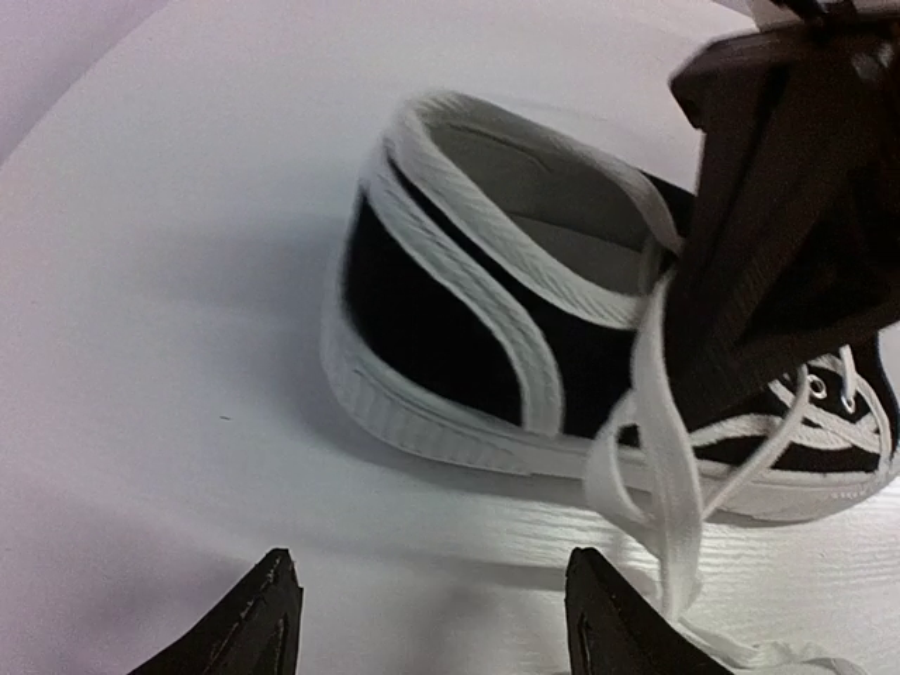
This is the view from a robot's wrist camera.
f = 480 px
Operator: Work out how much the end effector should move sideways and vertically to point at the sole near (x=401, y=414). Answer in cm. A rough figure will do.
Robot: Left 1 cm, up 2 cm
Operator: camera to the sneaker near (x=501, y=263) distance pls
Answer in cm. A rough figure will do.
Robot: 9 cm
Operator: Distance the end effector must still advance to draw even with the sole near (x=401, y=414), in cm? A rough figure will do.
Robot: 3 cm
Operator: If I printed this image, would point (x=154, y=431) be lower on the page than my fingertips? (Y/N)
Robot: N
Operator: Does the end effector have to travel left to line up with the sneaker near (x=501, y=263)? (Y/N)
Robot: N
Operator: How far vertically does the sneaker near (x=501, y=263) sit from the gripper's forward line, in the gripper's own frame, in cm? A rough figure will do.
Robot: Up 6 cm
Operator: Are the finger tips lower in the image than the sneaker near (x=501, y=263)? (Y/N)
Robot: Y
